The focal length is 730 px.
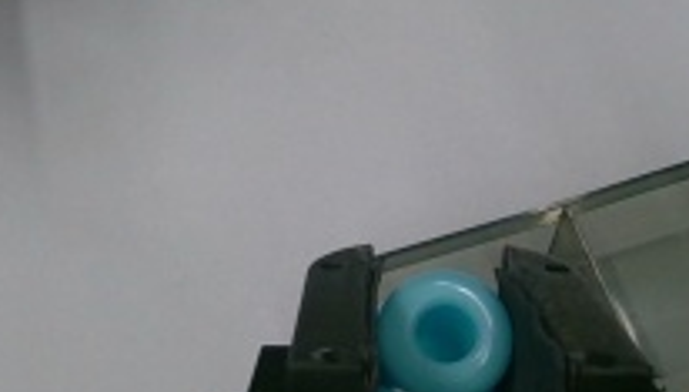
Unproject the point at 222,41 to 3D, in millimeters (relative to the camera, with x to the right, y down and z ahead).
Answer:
(-44, -55, 270)

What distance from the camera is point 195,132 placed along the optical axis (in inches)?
9.95

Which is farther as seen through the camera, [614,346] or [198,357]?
[198,357]

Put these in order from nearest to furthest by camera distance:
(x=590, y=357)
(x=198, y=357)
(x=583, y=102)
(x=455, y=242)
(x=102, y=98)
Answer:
1. (x=590, y=357)
2. (x=455, y=242)
3. (x=198, y=357)
4. (x=583, y=102)
5. (x=102, y=98)

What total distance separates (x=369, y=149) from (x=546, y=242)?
0.08 meters

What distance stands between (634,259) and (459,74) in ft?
0.28

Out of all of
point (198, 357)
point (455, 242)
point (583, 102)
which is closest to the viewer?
point (455, 242)

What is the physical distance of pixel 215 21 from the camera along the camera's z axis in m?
0.28

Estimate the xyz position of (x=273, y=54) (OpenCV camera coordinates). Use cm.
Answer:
(-2.5, -5.0, 26.5)

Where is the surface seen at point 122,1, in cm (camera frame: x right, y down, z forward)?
(-8.5, -7.3, 28.5)

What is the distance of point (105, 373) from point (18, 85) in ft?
0.39

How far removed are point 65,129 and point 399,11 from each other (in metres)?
0.13

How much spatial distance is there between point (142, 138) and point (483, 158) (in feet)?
0.38

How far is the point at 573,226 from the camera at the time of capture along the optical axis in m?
0.18

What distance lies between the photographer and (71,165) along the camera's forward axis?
25.2 cm

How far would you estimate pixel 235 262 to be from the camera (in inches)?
8.95

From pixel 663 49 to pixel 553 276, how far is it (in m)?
0.18

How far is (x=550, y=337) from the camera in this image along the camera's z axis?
0.08 m

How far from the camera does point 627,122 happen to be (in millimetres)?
235

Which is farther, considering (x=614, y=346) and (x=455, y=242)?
(x=455, y=242)

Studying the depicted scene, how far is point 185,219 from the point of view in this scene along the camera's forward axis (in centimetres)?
23.7

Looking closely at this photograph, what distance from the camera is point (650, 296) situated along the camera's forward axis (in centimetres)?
20.5
